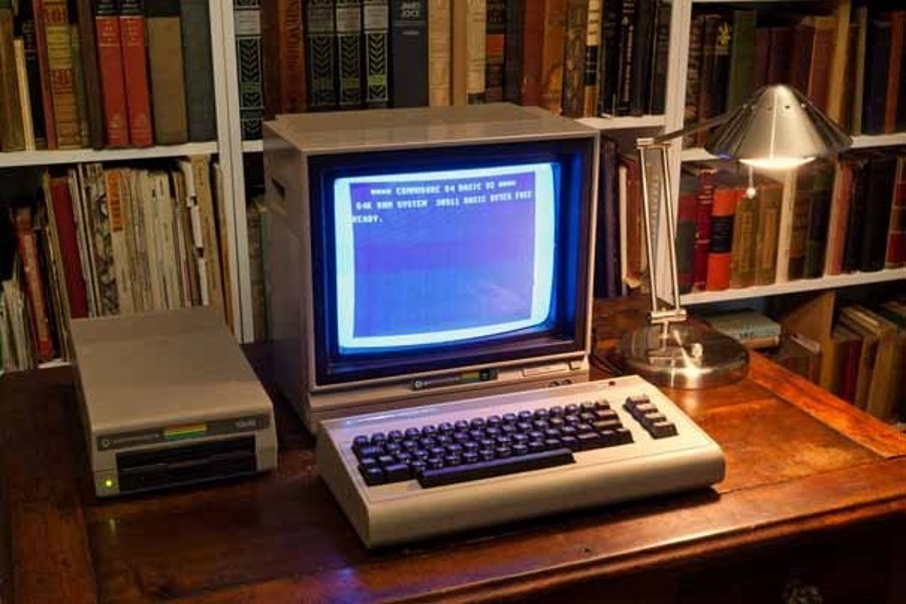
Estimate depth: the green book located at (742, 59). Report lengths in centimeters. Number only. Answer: 275.8
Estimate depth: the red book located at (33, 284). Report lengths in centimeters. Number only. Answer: 246.0
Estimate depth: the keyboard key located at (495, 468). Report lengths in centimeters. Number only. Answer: 188.2
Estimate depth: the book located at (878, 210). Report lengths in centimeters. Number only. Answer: 292.8
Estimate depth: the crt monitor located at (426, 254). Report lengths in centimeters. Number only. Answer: 203.1
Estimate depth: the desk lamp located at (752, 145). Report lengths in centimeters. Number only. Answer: 203.4
